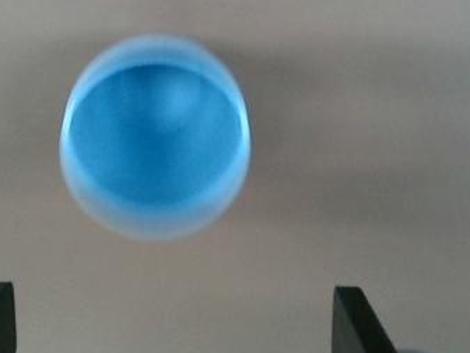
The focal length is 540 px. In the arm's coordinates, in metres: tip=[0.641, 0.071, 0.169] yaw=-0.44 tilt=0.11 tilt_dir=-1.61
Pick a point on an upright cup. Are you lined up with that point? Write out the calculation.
Upright cup: pixel (157, 135)
Where the gripper would land: (182, 150)
Gap right in the picture ≈ -0.014 m
Gap up in the picture ≈ 0.006 m
Picture right, in the arm's axes = (cos(yaw), sin(yaw)) = (cos(-0.44), sin(-0.44)) = (0.905, -0.426)
Picture up, in the arm's axes = (-sin(yaw), cos(yaw)) = (0.426, 0.905)
Move = gap right × picture right + gap up × picture up = -0.014 × (0.905, -0.426) + 0.006 × (0.426, 0.905) = (-0.010, 0.011) m
Goal = tip + move = (0.641, 0.071) + (-0.010, 0.011) = (0.631, 0.082) m
Length of the move = √((-0.010)² + 0.011²) = 0.015 m
Lined up (within 0.02 m)? 0.015 < 0.02, so yes
